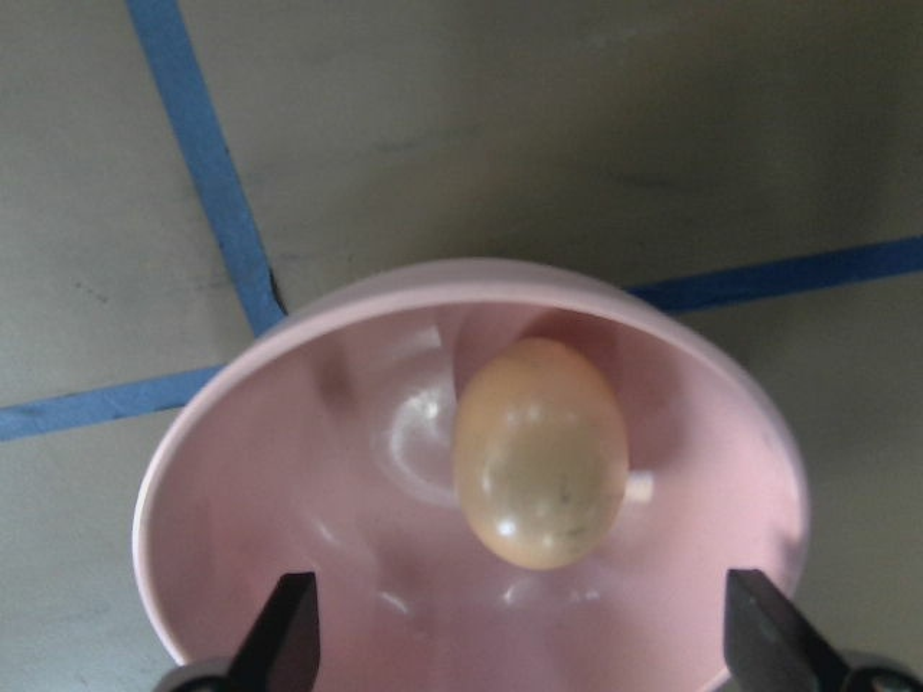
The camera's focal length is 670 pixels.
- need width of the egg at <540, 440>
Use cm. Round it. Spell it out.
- four centimetres
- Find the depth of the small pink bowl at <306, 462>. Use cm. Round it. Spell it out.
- seventeen centimetres
